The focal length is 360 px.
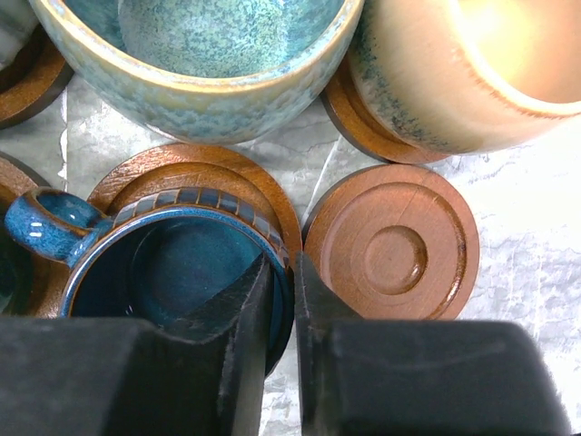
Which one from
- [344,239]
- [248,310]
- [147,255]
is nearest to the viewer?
[248,310]

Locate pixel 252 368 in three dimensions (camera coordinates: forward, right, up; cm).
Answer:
(9.3, -1.2, -4.0)

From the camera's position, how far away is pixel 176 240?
0.517ft

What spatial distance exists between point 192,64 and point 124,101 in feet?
0.217

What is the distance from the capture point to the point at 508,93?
0.351 ft

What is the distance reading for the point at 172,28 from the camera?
15.7cm

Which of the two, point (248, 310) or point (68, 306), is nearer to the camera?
point (248, 310)

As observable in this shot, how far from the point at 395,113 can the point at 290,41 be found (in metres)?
0.063

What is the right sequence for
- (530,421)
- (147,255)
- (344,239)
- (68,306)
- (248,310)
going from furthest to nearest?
1. (344,239)
2. (147,255)
3. (68,306)
4. (248,310)
5. (530,421)

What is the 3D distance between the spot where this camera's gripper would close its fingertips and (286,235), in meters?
0.037

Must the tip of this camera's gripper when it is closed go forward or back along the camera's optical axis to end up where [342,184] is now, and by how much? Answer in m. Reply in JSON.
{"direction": "forward", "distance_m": 0.042}

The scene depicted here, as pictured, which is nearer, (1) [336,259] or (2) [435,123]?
(2) [435,123]

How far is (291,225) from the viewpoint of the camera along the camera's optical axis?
0.186 meters

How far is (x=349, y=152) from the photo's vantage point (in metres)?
0.200

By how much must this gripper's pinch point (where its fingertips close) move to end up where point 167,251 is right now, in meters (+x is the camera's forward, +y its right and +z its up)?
(0.009, -0.052, 0.003)

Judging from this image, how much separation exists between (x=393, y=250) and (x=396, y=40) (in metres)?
0.120

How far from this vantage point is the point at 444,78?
113 mm

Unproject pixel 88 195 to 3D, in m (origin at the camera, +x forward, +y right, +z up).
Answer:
(0.173, -0.102, 0.010)

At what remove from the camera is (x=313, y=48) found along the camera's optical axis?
0.314 ft

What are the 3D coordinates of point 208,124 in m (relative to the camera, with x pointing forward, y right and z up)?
(0.111, -0.028, 0.028)

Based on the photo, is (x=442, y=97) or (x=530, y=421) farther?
(x=442, y=97)

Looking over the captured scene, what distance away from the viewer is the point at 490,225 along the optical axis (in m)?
0.226

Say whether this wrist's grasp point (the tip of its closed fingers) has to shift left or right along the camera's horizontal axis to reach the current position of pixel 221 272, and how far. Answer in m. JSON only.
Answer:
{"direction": "left", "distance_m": 0.029}

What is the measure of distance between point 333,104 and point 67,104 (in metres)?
0.129

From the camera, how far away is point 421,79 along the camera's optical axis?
11.9 centimetres

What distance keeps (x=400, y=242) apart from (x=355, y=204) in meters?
0.038

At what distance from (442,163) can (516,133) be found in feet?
0.294
